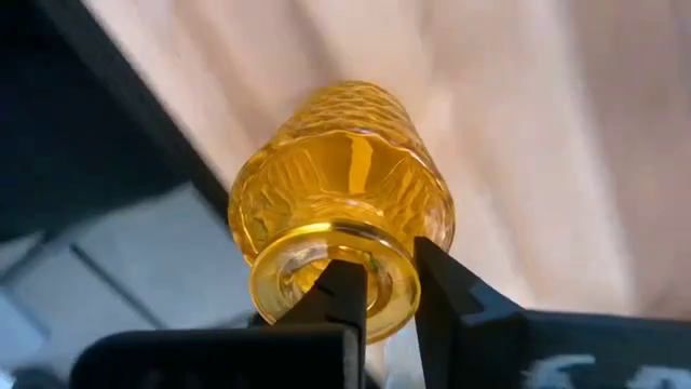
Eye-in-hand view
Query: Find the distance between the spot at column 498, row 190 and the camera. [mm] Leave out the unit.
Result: 185
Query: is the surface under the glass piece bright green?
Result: no, it's a pale, light wood-like colour with soft streaks.
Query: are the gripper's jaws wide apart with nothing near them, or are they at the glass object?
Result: the jaws are at the rim of the glass object.
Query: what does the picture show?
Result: a shiny amber glass vase with a textured body sits at the tips of a black gripper, over a pale streaky surface with a dark edge and a grey floor off to the left.
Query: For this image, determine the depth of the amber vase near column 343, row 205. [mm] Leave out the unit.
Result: 95
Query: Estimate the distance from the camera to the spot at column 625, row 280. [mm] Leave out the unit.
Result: 200
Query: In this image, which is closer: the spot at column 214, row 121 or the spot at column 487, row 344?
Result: spot at column 487, row 344
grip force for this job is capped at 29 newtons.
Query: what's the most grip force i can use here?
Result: the grip force is capped at 29 newtons.
